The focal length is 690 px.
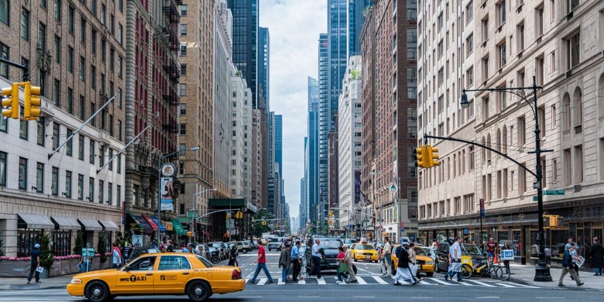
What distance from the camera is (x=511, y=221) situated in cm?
5016

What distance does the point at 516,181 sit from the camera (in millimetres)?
49656

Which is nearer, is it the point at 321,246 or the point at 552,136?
the point at 321,246

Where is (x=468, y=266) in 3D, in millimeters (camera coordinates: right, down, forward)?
(7927, 5505, 33156)

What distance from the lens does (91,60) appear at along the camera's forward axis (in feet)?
170

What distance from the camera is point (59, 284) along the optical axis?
30.5 meters

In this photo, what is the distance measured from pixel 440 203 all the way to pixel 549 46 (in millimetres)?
35071

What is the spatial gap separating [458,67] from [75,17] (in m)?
37.3

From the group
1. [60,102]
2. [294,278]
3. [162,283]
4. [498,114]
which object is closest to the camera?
[162,283]

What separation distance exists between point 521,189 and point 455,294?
2760 centimetres

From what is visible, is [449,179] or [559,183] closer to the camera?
[559,183]

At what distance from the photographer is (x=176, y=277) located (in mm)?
21359

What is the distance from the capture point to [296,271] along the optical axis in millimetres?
31250

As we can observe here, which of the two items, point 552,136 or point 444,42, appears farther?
point 444,42

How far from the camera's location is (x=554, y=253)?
4322 centimetres

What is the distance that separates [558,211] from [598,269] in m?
7.83

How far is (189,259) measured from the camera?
21641mm

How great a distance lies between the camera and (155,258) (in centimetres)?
2167

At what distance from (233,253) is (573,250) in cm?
1948

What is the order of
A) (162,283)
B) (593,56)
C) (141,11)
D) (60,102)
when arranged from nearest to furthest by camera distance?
1. (162,283)
2. (593,56)
3. (60,102)
4. (141,11)

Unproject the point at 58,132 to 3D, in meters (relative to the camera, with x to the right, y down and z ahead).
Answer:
(-15.67, -1.19, 44.62)

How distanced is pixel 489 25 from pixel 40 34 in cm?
3558

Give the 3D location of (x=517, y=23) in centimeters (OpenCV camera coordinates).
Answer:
(1560, -924, 5025)
